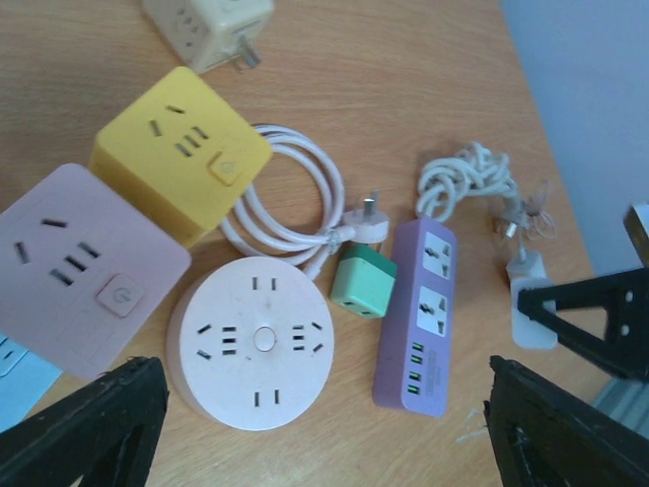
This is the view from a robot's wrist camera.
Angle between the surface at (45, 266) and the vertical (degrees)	90°
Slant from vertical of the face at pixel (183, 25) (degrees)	1°
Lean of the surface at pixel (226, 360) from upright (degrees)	89°
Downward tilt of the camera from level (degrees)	52°
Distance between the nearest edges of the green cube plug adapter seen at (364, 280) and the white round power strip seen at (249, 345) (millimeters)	25 millimeters
